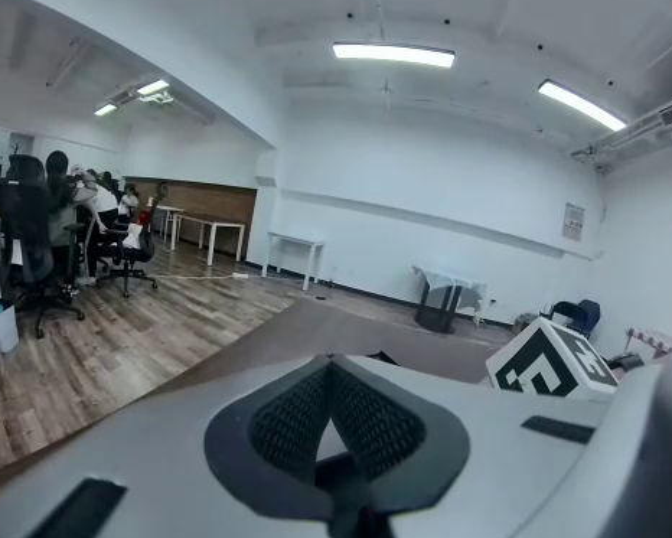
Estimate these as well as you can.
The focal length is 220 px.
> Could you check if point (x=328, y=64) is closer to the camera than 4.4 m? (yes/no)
Yes
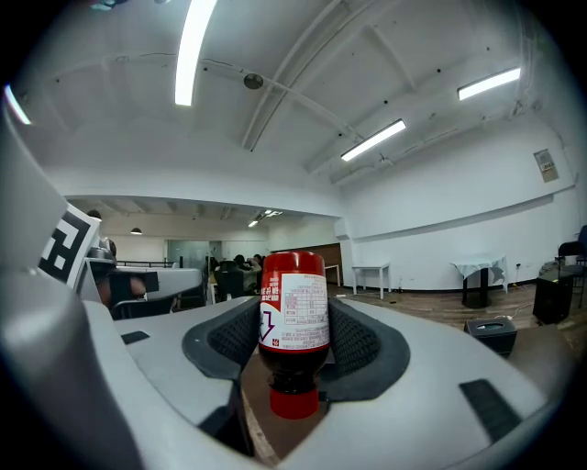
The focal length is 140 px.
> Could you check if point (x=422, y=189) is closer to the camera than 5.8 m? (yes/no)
Yes
